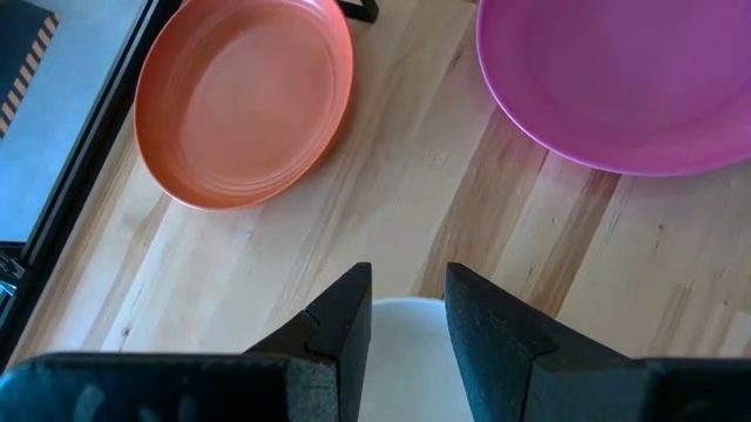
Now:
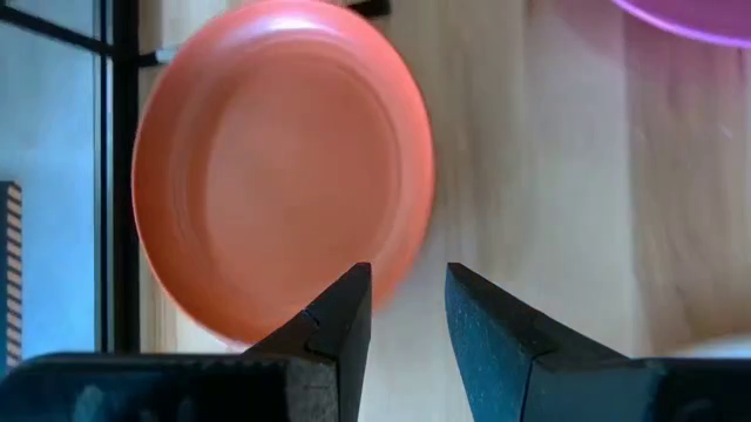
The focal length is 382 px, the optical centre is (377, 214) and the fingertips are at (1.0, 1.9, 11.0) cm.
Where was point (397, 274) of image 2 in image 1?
[278, 190]
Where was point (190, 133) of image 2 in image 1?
[200, 42]
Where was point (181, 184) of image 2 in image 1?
[178, 78]
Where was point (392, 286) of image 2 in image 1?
[270, 198]
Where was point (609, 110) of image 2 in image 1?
[464, 149]
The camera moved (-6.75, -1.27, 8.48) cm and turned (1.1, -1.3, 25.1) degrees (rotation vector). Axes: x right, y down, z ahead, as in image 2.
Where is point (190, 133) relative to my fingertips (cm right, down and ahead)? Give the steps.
Same point in image 1: (200, 42)
Lens distortion: small, but the parallax is too slight for a reliable depth
Depth by eye ≈ 25.0 cm
Right of the camera ≈ -12.4 cm
Down from the camera ≈ -5.4 cm
From the fingertips = (right, down, depth) − fingertips = (-12.4, -5.4, 25.0) − (1.0, 1.9, 11.0) = (-13.4, -7.3, 14.0) cm
Between the fingers? no
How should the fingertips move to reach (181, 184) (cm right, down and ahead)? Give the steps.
Same point in image 1: (178, 78)
Lens distortion: small
Corrected for the turn = (178, 78) rotated by (-1.1, 1.3, -25.1) degrees = (153, 181)
Disparity in x = 153 − 181 = -28 px
Pixels from centre = 153 − 377 = -224 px
Depth = (focal length × move right − pixels from centre × move ahead) / disparity = (382 × (-6.75) − (-224) × 8.48) / (-28) = (-2578.5 − (-1899.52)) / (-28) = -678.98 / (-28) = 24.2 cm
Right of the camera = (x − centre x) × depth / focal length = (181 − 377) × 24.2 / 382 = -12.4 cm
Down from the camera = (y − centre y) × depth / focal length = (184 − 214) × 24.2 / 382 = -1.9 cm
From the fingertips = (right, down, depth) − fingertips = (-12.4, -1.9, 24.2) − (1.0, 1.9, 11.0) = (-13.4, -3.8, 13.2) cm
Between the fingers? no
